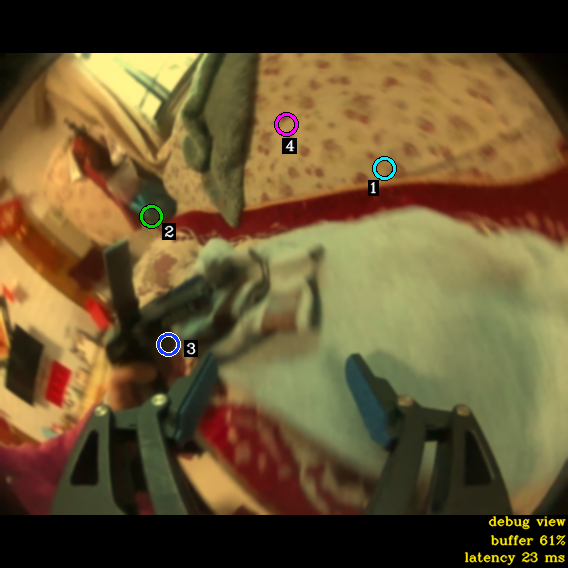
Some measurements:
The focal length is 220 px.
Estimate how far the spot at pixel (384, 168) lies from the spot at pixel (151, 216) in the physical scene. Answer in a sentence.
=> Taking depth into account, the spot at pixel (151, 216) and the spot at pixel (384, 168) are 46.6in apart.
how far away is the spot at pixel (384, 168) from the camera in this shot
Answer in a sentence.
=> In camera coordinates, the spot at pixel (384, 168) has a depth of 12.0in.
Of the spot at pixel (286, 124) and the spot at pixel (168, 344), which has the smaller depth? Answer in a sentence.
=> Weighing the spot at pixel (286, 124) against the spot at pixel (168, 344) for camera distance, the nearer is the spot at pixel (168, 344).
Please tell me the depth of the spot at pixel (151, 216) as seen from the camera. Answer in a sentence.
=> From where the picture was taken, the spot at pixel (151, 216) is about 40.0in away.
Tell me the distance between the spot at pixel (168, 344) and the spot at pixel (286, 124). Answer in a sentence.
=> The distance from the spot at pixel (168, 344) to the spot at pixel (286, 124) is 19.3in.
